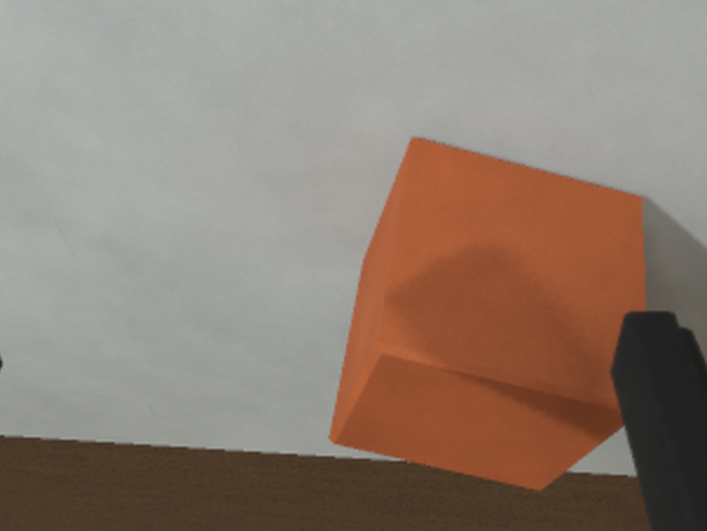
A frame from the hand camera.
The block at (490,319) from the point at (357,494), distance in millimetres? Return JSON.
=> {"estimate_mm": 2592}
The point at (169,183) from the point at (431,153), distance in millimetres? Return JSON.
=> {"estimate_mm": 71}
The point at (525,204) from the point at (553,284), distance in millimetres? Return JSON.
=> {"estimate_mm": 19}
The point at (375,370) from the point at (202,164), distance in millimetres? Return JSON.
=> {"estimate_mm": 74}
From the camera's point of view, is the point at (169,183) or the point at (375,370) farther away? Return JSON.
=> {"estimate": "point at (169,183)"}
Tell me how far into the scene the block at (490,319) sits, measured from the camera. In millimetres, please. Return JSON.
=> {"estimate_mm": 162}
